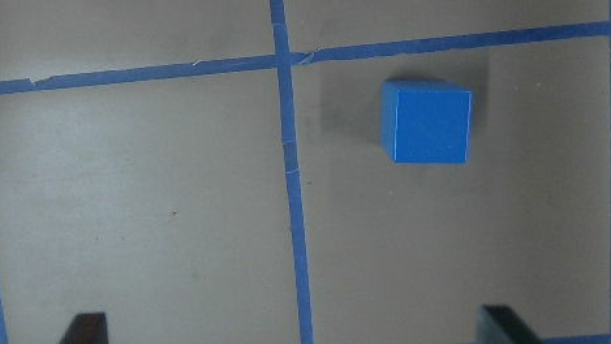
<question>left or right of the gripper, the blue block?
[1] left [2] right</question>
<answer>2</answer>
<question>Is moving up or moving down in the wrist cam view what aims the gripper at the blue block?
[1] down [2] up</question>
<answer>2</answer>
